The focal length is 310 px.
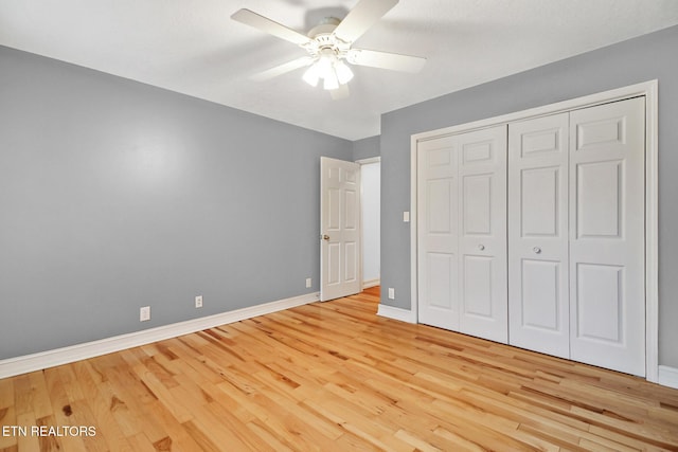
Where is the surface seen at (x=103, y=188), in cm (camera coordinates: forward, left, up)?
(274, 209, 33)

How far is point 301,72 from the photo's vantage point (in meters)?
2.77

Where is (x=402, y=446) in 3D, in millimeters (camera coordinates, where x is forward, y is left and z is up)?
(1589, -324, -1133)

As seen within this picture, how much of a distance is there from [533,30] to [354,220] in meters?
3.21

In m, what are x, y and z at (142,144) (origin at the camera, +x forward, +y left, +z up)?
(2.96, 1.88, 0.78)

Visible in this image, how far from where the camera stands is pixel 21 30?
6.95ft

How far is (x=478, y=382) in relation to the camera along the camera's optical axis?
2209 millimetres

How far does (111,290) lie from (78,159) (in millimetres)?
1168

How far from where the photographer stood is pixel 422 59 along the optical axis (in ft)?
6.57

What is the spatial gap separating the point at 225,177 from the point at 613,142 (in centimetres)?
362

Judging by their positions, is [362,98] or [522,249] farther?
[362,98]

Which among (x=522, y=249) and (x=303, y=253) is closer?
(x=522, y=249)

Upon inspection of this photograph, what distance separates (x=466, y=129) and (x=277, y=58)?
1926 millimetres

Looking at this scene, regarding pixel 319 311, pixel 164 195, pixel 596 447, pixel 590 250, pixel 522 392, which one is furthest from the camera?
pixel 319 311

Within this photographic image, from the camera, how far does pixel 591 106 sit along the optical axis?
8.02 ft

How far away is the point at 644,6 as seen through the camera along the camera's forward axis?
191 centimetres

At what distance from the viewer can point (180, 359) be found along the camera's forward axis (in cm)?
262

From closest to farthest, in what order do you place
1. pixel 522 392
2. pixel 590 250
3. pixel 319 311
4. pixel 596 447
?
pixel 596 447, pixel 522 392, pixel 590 250, pixel 319 311

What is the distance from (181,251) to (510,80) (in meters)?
3.61

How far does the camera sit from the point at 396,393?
2086mm

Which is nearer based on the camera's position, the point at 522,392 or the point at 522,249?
the point at 522,392

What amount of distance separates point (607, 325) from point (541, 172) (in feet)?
4.29

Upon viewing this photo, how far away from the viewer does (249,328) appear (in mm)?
3377
